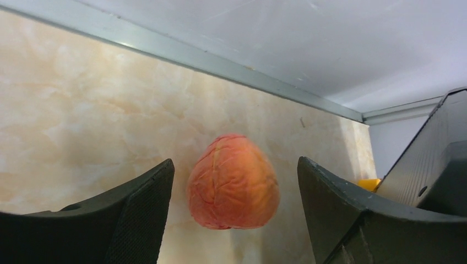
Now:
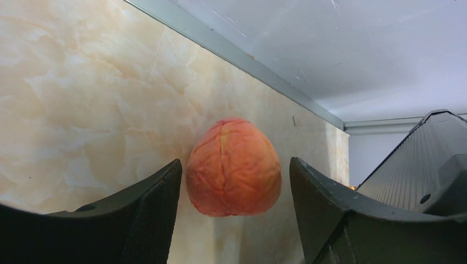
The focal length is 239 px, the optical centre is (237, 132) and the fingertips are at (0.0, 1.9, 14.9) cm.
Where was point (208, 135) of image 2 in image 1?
[206, 151]
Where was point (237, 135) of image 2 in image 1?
[227, 150]
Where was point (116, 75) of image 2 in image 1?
[119, 112]
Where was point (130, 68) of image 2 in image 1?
[130, 104]
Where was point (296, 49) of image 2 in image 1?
[290, 53]
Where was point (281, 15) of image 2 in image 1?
[266, 26]
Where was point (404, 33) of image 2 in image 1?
[397, 20]
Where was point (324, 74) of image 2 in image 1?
[326, 71]
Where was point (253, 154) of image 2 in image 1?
[240, 168]
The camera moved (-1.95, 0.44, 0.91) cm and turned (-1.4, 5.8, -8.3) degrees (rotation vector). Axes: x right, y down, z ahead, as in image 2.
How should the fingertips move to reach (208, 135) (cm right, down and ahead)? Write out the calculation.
In image 1: (206, 151)
Lens distortion: small
With the camera's turn undone = (206, 151) rotated by (1.4, -5.8, 8.3) degrees = (179, 139)
Parallax in x = 179 − 208 = -29 px
Pixels from centre = 179 − 237 = -58 px
Depth = (focal length × move right − pixels from centre × move ahead) ÷ parallax = (239 × (-1.95) − (-58) × 0.91) ÷ (-29) = (-466.05 − (-52.78)) ÷ (-29) = -413.27 ÷ (-29) = 14.3 cm
Right of the camera = (x − centre x) × depth ÷ focal length = (208 − 237) × 14.3 ÷ 239 = -1.7 cm
Down from the camera = (y − centre y) × depth ÷ focal length = (135 − 132) × 14.3 ÷ 239 = 0.2 cm
From the fingertips = (right, down, depth) − fingertips = (-1.7, 0.2, 14.3) − (0.0, 1.9, 14.9) = (-1.7, -1.7, -0.6) cm
Would the fingertips close on that exact spot? maybe
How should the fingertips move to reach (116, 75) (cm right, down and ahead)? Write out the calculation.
In image 1: (119, 112)
Lens distortion: small
With the camera's turn undone = (119, 112) rotated by (1.4, -5.8, 8.3) degrees = (92, 85)
Parallax in x = 92 − 116 = -24 px
Pixels from centre = 92 − 237 = -145 px
Depth = (focal length × move right − pixels from centre × move ahead) ÷ parallax = (239 × (-1.95) − (-145) × 0.91) ÷ (-24) = (-466.05 − (-131.95)) ÷ (-24) = -334.1 ÷ (-24) = 13.9 cm
Right of the camera = (x − centre x) × depth ÷ focal length = (116 − 237) × 13.9 ÷ 239 = -7.0 cm
Down from the camera = (y − centre y) × depth ÷ focal length = (75 − 132) × 13.9 ÷ 239 = -3.3 cm
From the fingertips = (right, down, depth) − fingertips = (-7.0, -3.3, 13.9) − (0.0, 1.9, 14.9) = (-7.0, -5.2, -1.0) cm
Would the fingertips close on that exact spot? no
